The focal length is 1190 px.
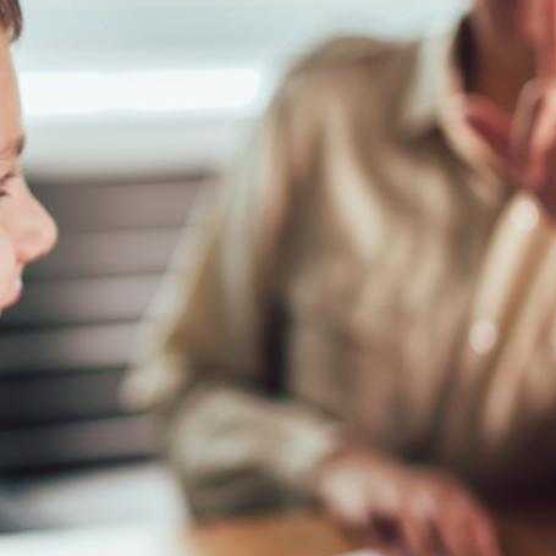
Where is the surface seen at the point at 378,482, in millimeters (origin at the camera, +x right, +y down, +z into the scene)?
(89, 185, 1102)

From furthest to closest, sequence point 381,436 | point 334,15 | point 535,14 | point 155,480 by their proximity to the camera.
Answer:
point 334,15
point 155,480
point 381,436
point 535,14

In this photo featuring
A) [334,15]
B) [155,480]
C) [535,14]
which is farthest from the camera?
[334,15]

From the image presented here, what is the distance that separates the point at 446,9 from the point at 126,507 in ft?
3.87

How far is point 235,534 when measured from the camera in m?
1.06

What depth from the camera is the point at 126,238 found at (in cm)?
182

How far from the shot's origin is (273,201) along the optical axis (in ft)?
4.66

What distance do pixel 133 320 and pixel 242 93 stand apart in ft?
1.74

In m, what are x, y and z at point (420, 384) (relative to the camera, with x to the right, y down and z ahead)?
(0.16, 0.12, 1.35)

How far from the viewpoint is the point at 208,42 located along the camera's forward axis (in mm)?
2065

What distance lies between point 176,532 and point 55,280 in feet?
2.45

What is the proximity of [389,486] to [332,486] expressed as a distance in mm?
73

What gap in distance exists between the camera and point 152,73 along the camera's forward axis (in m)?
2.04

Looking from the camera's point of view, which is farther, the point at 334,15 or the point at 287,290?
the point at 334,15

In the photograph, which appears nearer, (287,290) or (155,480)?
(287,290)

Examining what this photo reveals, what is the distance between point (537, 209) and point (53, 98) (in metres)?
0.92

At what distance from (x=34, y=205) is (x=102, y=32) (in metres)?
1.31

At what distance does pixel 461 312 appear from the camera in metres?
1.32

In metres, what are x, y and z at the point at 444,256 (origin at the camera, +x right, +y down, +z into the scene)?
(0.18, -0.02, 1.33)

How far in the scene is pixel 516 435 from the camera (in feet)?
4.34

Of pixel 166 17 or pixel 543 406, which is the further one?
pixel 166 17

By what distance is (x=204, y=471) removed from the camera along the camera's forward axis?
1.35 meters

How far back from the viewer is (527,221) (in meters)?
1.30
